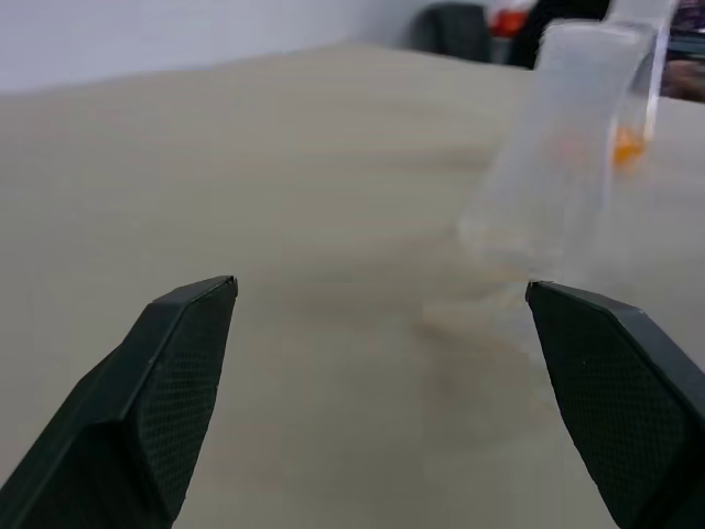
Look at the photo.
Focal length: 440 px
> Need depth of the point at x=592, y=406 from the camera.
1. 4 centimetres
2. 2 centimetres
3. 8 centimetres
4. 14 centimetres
3
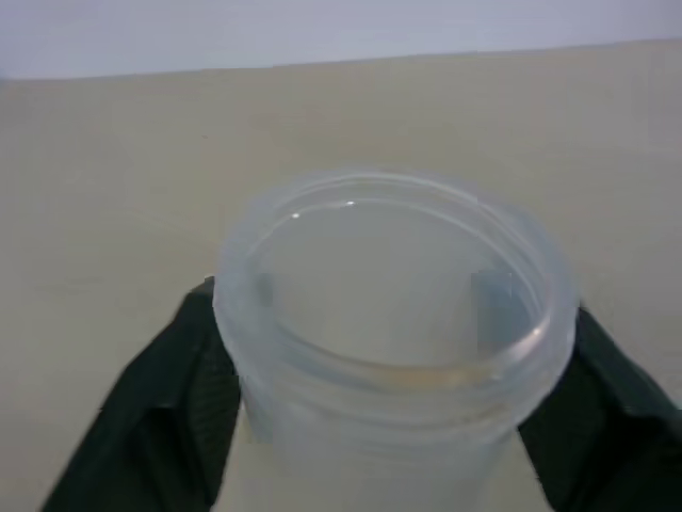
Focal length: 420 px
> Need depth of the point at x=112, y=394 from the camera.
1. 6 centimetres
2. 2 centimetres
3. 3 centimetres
1
